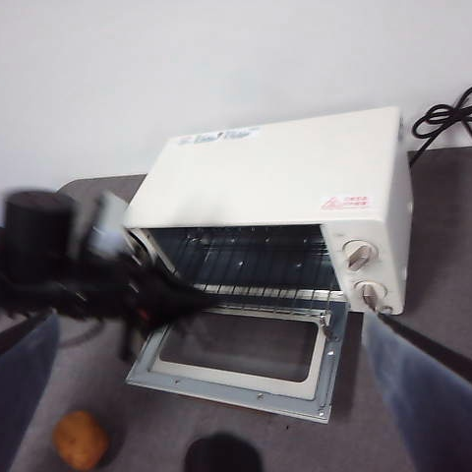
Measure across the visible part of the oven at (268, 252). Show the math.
Actual size ≈ 39.2 cm
Edges: (268, 125), (270, 411)
Size in pixels = sqrt((270 - 268)^2 + (411 - 125)^2) = 286 px
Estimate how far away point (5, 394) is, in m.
0.099
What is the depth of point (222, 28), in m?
0.765
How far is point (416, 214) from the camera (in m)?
0.709
